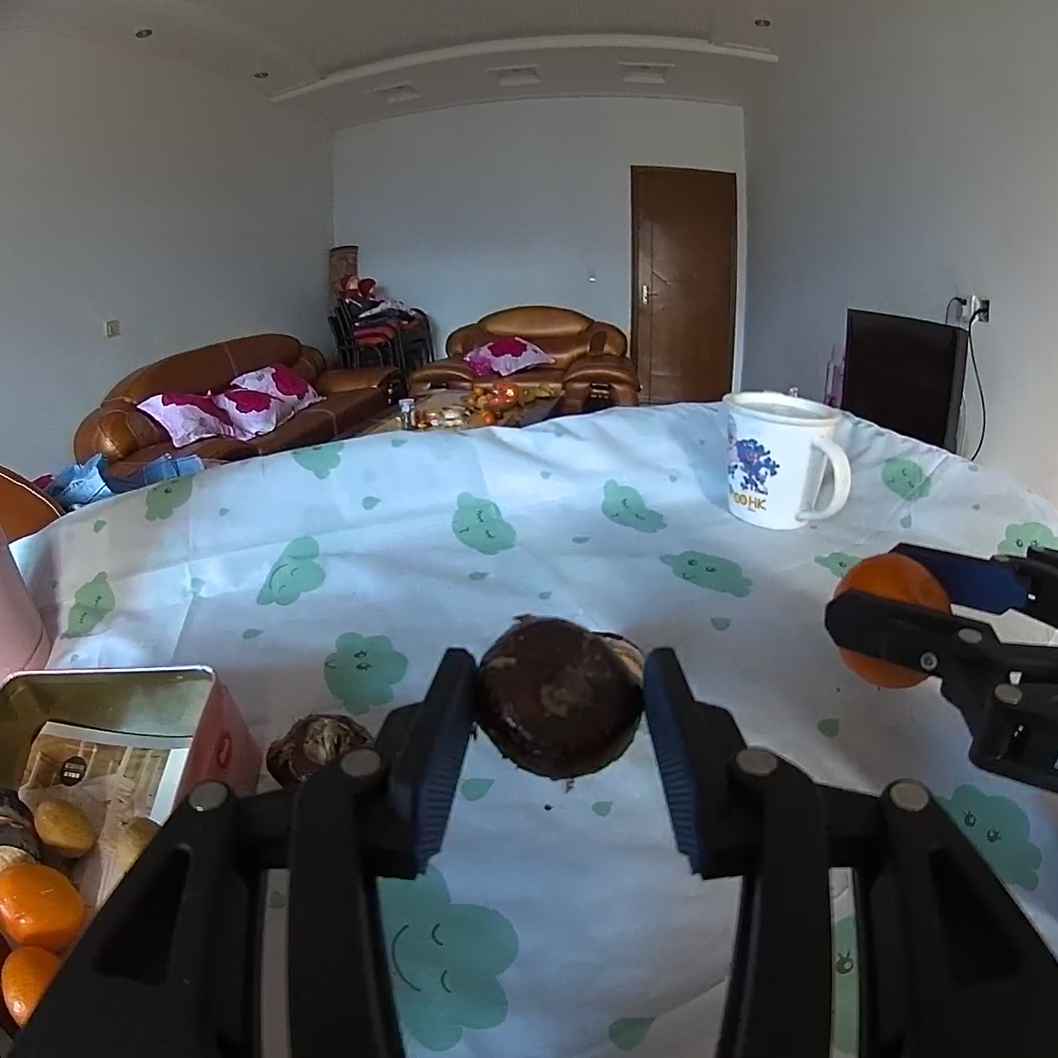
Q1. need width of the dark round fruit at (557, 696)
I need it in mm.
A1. 38 mm.

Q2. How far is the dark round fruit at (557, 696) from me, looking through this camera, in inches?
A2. 4.2 in.

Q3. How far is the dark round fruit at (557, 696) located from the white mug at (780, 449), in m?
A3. 0.324 m.

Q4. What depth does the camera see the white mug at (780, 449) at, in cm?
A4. 36.8 cm.

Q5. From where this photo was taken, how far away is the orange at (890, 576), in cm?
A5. 14.6 cm.

